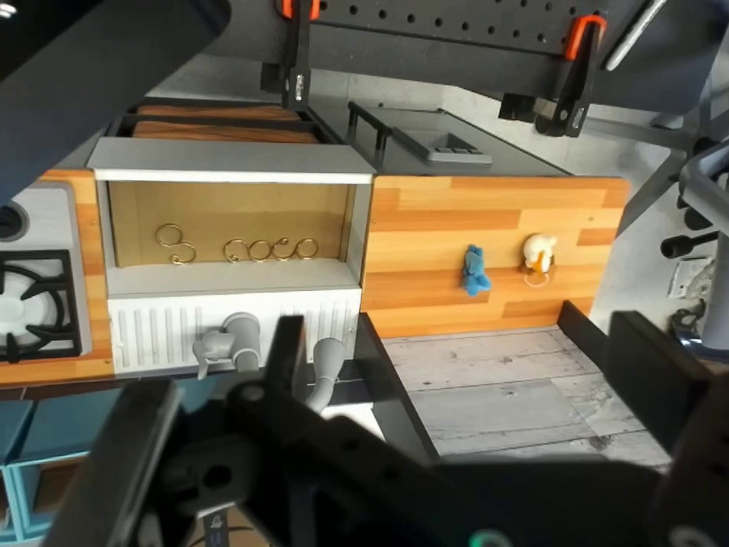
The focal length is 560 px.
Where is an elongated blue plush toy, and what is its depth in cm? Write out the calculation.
Pixel: (478, 283)
Edge pixels: (467, 250), (478, 292)
Size in the image = sqrt((478 - 467)^2 + (292 - 250)^2) = 43 px
Physical size ≈ 6.4 cm
Depth = focal length * physical size / size in the image = 560 * 6.4 / 43 = 83.3 cm
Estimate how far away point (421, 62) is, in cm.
52.8
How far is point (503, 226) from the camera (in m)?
0.78
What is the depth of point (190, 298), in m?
0.71
